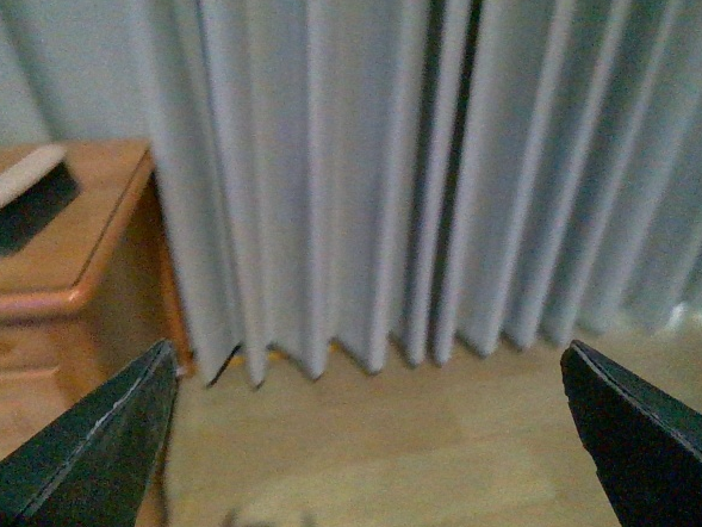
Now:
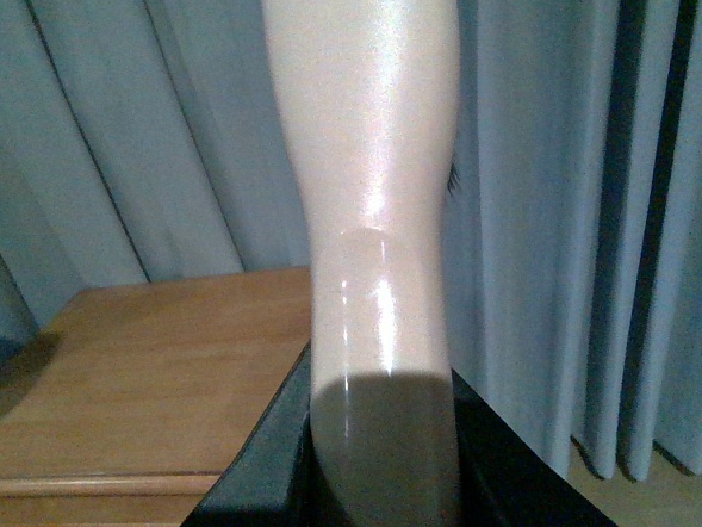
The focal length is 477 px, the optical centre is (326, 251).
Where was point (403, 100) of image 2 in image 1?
out of view
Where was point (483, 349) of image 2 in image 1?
[310, 235]
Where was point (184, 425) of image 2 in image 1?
out of view
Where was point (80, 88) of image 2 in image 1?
out of view
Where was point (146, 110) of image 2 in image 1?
out of view
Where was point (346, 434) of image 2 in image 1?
moved
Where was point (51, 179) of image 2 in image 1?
out of view
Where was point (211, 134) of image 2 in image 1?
out of view
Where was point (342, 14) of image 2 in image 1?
out of view
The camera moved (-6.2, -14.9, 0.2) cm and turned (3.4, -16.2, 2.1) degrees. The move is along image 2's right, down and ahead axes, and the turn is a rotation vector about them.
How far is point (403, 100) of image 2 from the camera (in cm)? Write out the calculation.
Same point in image 1: out of view, so can't triangulate
Estimated depth ≈ 7.9 cm
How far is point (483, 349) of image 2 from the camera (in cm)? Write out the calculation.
Same point in image 1: (310, 235)
Lens distortion: small
Corrected for the turn = (310, 235) rotated by (-3.4, 16.2, -2.1) degrees = (447, 262)
Disparity in y = 262 - 349 = -87 px
Pixels from centre = 262 - 251 = 11 px
Depth = (focal length · move down - pixels from centre · move ahead) / disparity = (477 · (-14.9) - 11 · 0.2) / (-87) = (-7107.3 - 2.2) / (-87) = -7109.5 / (-87) = 81.7 cm
